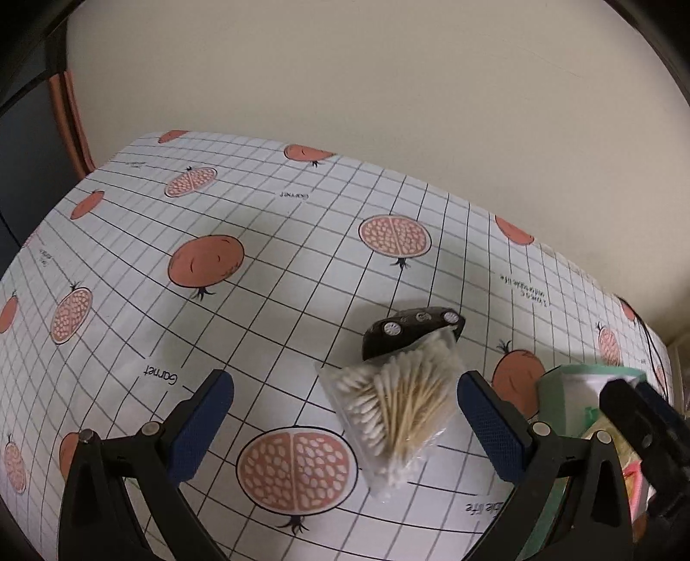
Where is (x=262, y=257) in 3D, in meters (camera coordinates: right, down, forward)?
(-0.069, -0.033, 0.216)

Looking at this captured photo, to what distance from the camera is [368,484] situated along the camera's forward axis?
0.433 ft

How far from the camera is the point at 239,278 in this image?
0.203 metres

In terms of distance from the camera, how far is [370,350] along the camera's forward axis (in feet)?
0.517

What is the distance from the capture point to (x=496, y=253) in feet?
0.847

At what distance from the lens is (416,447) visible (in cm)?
12.6

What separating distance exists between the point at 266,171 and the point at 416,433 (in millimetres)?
310

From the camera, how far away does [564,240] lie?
11.38 inches

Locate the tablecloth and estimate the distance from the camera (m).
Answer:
(268, 241), 0.227 m

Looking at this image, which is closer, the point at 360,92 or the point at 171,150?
the point at 360,92

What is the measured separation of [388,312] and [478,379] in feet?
0.377

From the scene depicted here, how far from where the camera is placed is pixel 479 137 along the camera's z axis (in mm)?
271

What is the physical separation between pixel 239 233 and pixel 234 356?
11.9cm

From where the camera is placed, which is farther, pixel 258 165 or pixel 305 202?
pixel 258 165

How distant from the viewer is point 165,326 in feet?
0.559

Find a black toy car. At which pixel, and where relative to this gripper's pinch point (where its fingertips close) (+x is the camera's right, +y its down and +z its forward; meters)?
(411, 330), offset (0.041, -0.015, 0.024)

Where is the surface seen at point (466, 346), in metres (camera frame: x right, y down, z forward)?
(0.098, 0.040, 0.192)

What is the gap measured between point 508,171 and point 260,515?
0.440 m

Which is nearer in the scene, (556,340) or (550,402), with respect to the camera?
(550,402)
